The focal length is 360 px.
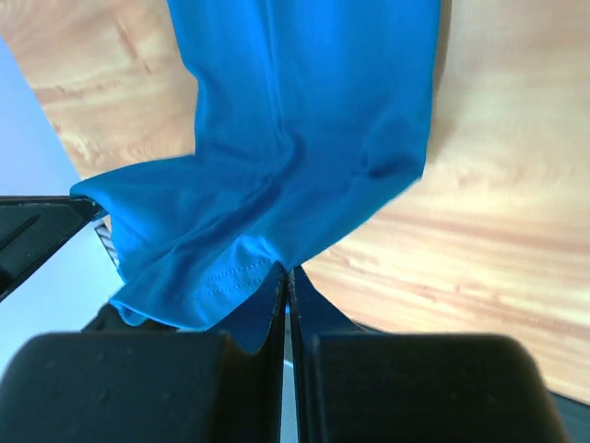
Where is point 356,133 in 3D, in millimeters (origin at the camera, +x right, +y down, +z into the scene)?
(42, -56, 231)

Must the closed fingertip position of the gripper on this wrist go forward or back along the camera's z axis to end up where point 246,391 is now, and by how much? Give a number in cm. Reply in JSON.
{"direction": "back", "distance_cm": 10.3}

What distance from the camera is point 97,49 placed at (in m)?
0.379

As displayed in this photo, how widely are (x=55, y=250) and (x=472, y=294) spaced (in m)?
0.287

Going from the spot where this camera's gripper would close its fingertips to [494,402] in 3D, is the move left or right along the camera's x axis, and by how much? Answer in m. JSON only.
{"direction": "right", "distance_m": 0.018}

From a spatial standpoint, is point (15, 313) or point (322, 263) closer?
point (322, 263)

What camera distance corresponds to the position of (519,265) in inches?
8.53

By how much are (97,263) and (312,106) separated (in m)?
0.652

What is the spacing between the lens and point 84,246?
0.697 metres

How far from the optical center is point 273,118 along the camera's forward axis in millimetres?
268

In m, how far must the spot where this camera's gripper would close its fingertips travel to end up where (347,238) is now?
0.155

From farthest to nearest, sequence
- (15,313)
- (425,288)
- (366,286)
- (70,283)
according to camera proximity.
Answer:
(70,283), (15,313), (366,286), (425,288)

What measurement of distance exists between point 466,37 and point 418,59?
0.024 meters

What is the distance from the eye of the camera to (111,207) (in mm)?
239

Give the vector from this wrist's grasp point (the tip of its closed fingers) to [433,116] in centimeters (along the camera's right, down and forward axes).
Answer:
(8.3, -7.9, 5.3)

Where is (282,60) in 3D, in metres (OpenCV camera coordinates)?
(-0.005, -0.105, 0.235)

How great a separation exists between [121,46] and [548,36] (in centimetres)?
35.4

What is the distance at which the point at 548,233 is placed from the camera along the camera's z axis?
197mm

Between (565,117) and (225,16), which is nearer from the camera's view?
(565,117)

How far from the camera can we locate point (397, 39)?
0.609 ft

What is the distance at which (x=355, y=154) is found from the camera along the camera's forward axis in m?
0.236

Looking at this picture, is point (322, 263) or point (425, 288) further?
point (322, 263)

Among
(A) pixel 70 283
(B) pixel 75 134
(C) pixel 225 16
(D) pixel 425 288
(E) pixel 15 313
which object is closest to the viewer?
(C) pixel 225 16

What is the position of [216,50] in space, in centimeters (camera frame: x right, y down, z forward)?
(-5.7, -12.8, 26.9)

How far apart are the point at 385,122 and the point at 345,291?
17.4 cm

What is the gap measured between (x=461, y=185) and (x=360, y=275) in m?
0.126

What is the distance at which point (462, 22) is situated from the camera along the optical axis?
17.1 cm
